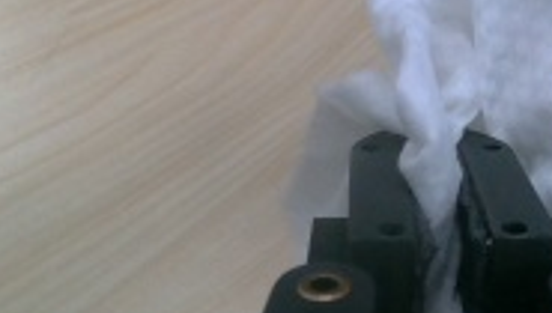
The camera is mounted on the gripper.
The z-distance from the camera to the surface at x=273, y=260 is 0.253 m.
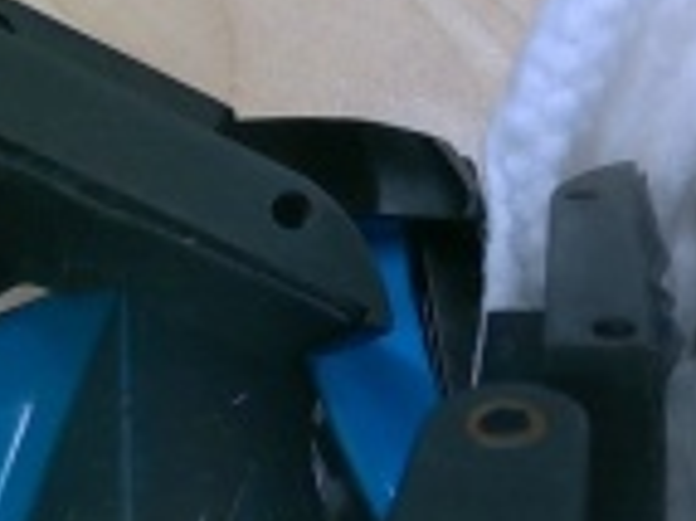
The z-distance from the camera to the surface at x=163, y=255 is 0.088 m.
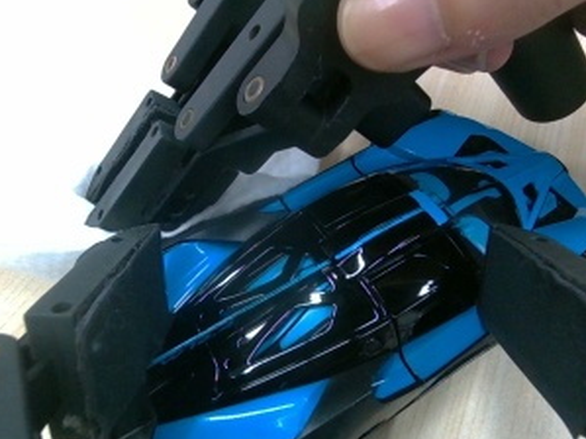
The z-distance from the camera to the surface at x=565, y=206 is 0.106 m.
